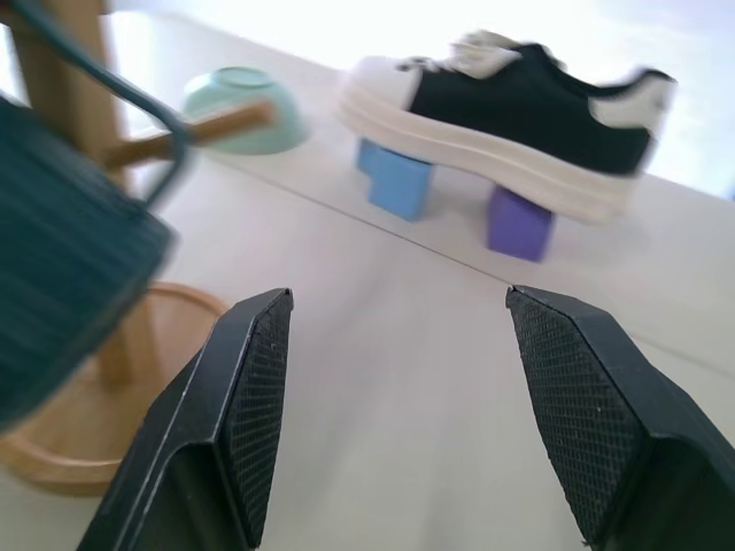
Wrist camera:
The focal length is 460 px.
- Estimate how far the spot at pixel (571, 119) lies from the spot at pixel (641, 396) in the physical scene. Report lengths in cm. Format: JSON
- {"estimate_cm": 27.1}
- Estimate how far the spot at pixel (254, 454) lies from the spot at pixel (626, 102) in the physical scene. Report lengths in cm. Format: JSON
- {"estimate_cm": 32.6}
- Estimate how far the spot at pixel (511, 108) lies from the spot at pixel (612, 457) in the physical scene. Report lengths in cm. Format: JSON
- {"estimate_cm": 27.3}
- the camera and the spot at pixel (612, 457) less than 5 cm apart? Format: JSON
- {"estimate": false}
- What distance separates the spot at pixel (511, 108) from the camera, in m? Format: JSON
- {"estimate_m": 0.292}
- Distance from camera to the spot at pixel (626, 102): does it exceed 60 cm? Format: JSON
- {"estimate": false}
